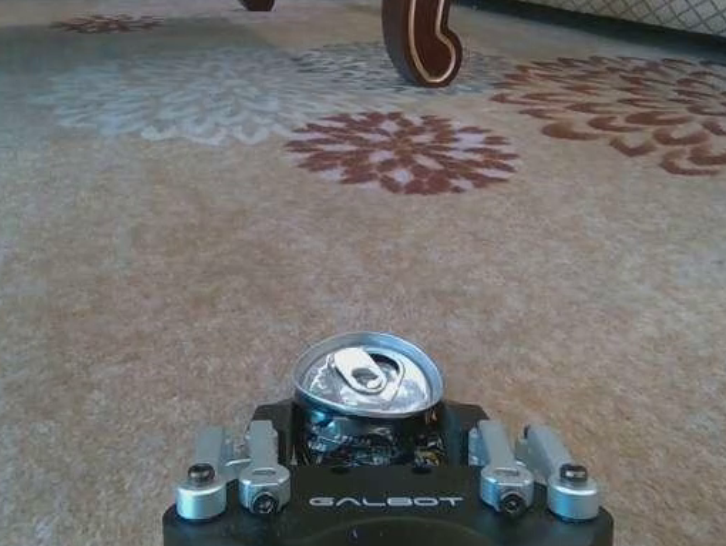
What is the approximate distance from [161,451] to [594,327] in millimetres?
226

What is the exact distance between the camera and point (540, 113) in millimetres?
640

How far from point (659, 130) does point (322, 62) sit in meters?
0.45

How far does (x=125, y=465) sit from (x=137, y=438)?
14mm

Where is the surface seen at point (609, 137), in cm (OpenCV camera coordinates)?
(25.0, -13.7, 57.7)

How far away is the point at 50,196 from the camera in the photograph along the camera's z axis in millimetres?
400

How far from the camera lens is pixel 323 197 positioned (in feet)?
1.39

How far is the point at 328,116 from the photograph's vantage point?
59.3 cm

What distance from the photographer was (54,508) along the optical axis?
0.19 meters

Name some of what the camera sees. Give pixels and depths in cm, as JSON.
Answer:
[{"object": "small aluminium can", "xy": [366, 378], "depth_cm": 19.9}]

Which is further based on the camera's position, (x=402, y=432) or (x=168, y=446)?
(x=168, y=446)

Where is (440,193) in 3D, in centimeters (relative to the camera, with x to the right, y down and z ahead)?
(6.0, -6.2, 43.8)

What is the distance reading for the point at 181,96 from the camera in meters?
0.63

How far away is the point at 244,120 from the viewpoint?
568 millimetres

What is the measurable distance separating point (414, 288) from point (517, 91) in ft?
1.60

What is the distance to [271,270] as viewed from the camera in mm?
332

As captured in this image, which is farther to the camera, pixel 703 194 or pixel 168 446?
pixel 703 194

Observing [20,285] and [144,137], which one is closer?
[20,285]
